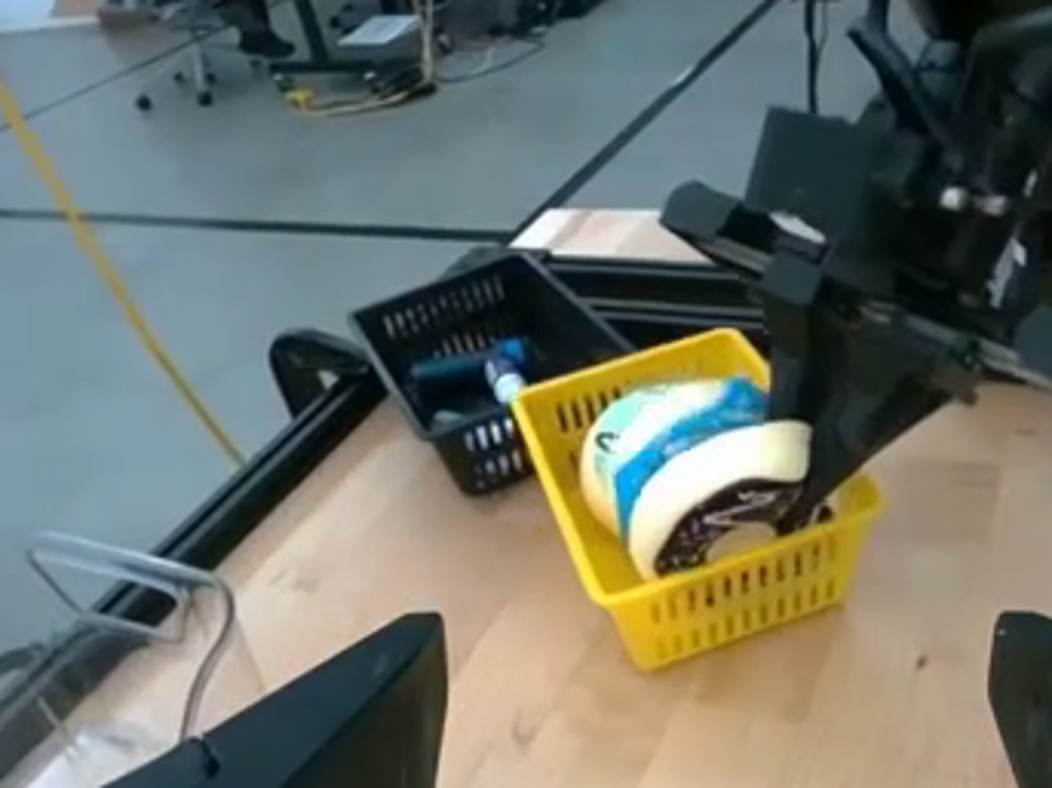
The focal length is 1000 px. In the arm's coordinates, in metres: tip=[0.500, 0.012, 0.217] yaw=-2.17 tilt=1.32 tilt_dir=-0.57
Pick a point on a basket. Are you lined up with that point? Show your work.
Basket: pixel (710, 602)
Going straight down, the gripper lands: below the image
Offset right in the image ≈ -0.001 m
Offset up in the image ≈ 0.197 m
Image right, in the arm's axes = (cos(yaw), sin(yaw)) = (cos(-2.17), sin(-2.17)) = (-0.564, -0.826)
Image up, in the arm's axes = (-sin(yaw), cos(yaw)) = (0.826, -0.564)
Move = offset right * image right + offset up * image up = -0.001 * (-0.564, -0.826) + 0.197 * (0.826, -0.564) = (0.163, -0.110) m
New position = tip + move = (0.500, 0.012) + (0.163, -0.110) = (0.663, -0.098) m
Length of the move = sqrt(0.163^2 + (-0.110)^2) = 0.197 m
Lined up (within 0.02 m)? 0.197 >= 0.02, so no
